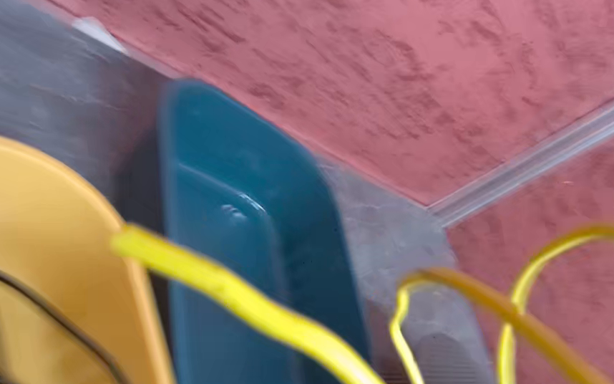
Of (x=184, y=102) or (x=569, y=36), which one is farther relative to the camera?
(x=569, y=36)

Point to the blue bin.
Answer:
[246, 271]

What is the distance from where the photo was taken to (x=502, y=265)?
79.4 cm

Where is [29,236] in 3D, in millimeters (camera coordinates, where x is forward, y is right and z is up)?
(215, -119, -20)

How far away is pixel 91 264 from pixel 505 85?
1.780ft

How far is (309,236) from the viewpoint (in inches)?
15.36

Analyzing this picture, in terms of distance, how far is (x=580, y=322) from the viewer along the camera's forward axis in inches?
27.54

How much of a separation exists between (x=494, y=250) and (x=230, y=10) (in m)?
0.590

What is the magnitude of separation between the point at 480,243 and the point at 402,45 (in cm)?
44.5

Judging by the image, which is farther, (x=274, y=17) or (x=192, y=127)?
(x=274, y=17)

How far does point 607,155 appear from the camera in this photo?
738 millimetres

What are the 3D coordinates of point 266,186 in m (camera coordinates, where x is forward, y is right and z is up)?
(0.399, -0.031, 0.001)

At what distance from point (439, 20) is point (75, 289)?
1.318 ft

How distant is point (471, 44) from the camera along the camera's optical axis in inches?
20.77

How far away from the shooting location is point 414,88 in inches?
22.20

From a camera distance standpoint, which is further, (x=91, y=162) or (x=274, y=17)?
(x=274, y=17)

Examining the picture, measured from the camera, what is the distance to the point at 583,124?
2.438 ft

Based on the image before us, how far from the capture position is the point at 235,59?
46.6 centimetres
